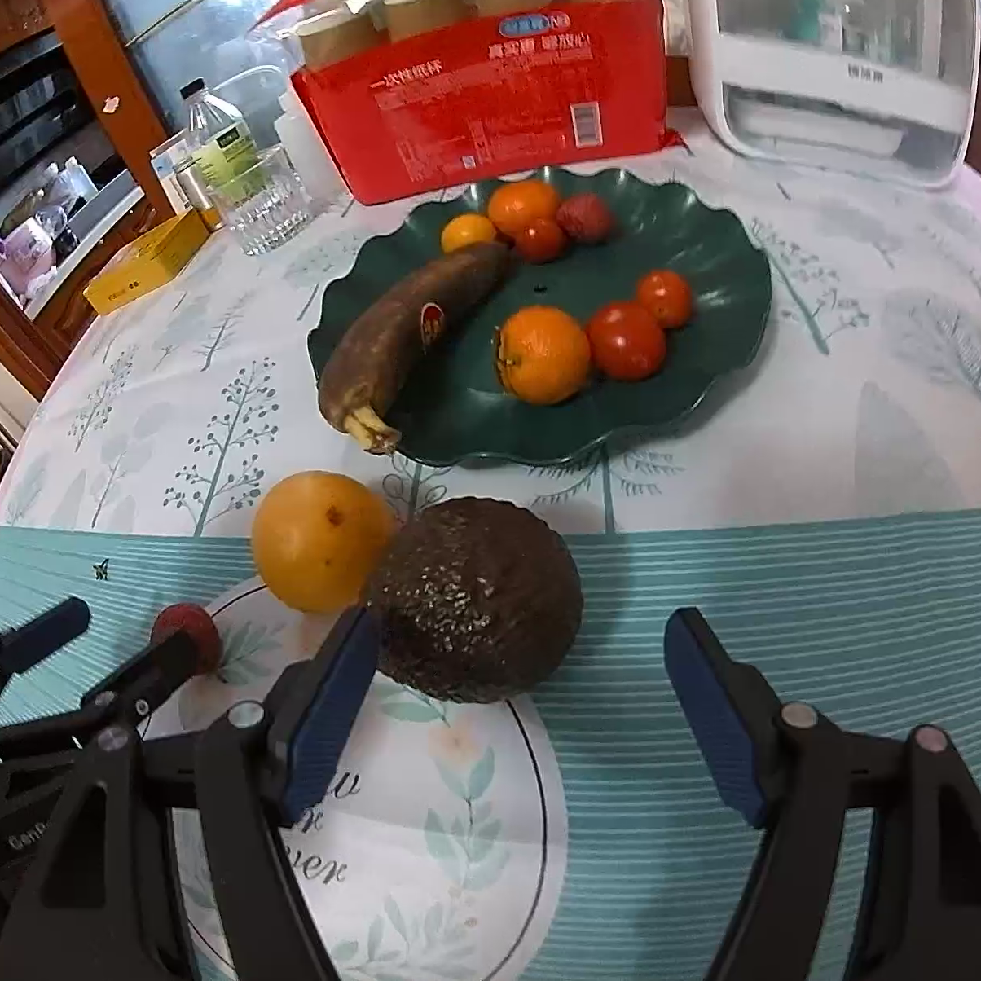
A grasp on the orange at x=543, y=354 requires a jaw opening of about 3.7 centimetres.
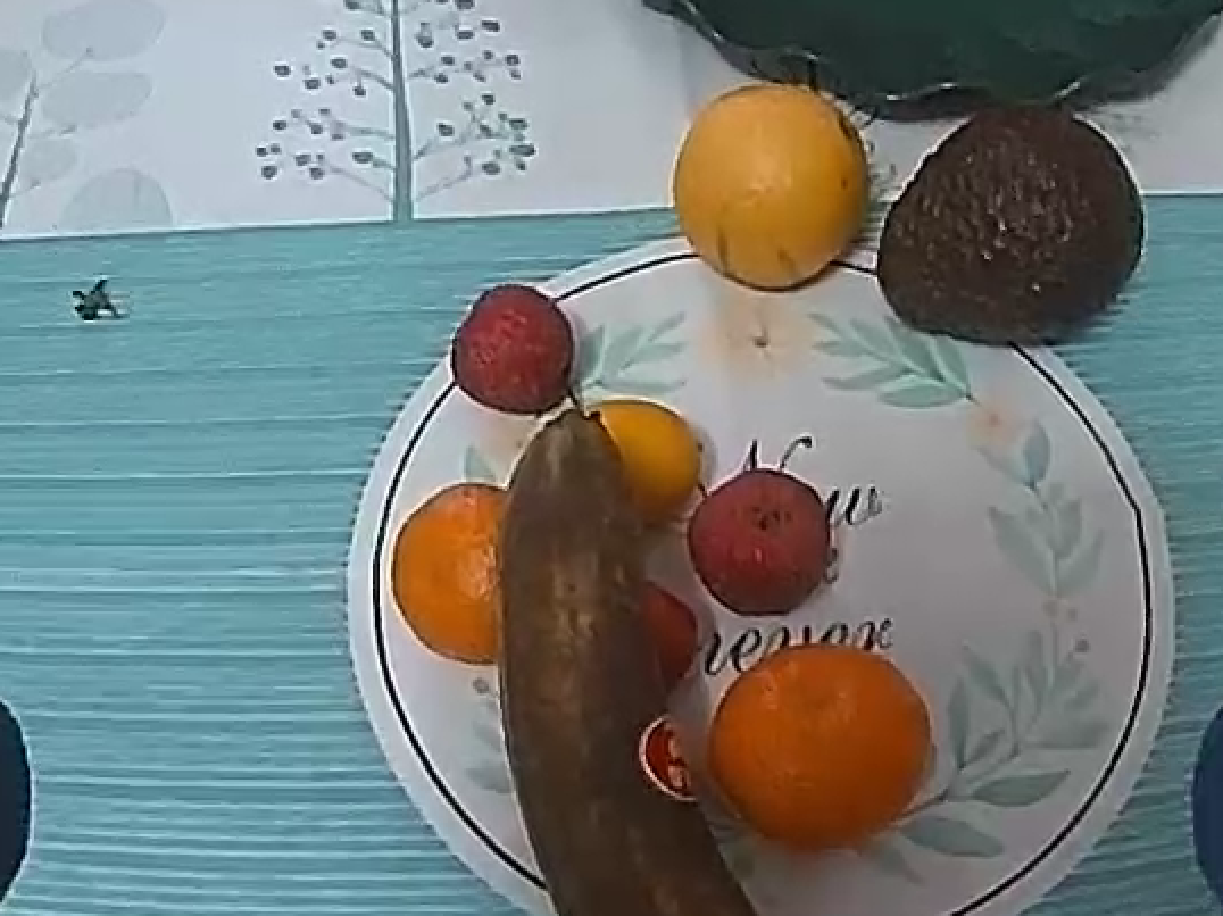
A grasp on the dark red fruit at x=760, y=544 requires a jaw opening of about 3.3 centimetres.
